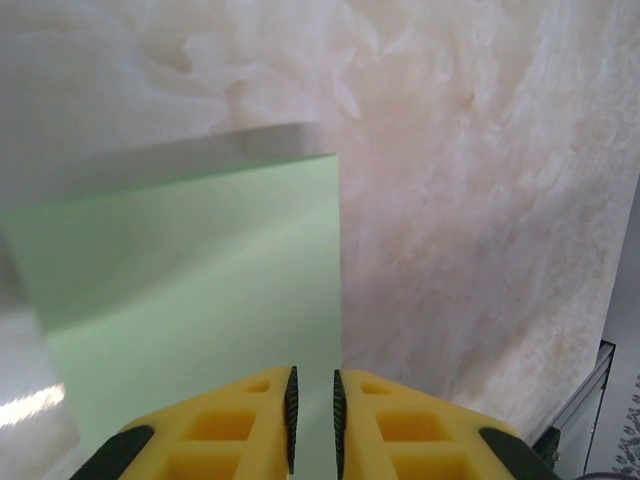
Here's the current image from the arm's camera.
distance camera the surface at [623, 155]
(Unit: mm) about 399 millimetres
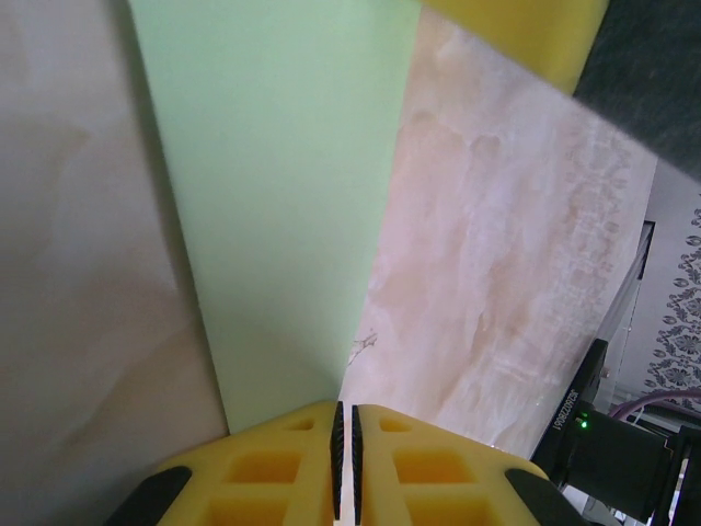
distance camera the surface at [298, 48]
(Unit: mm) about 66 millimetres
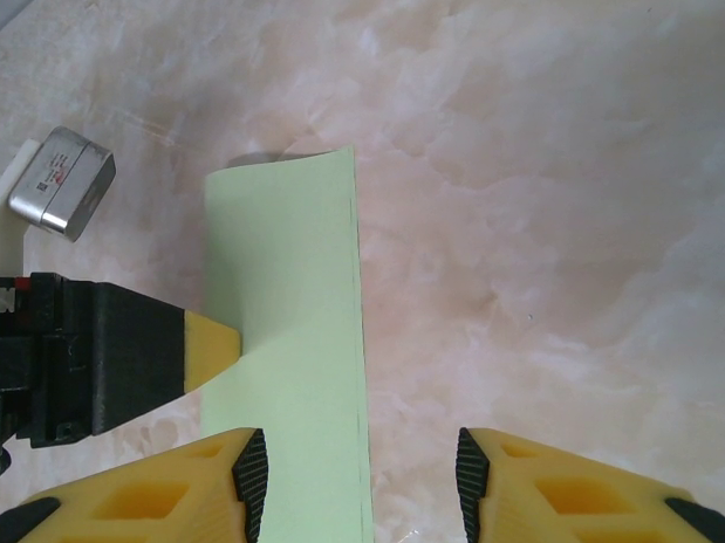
distance camera the surface at [403, 296]
(Unit: mm) about 198 millimetres
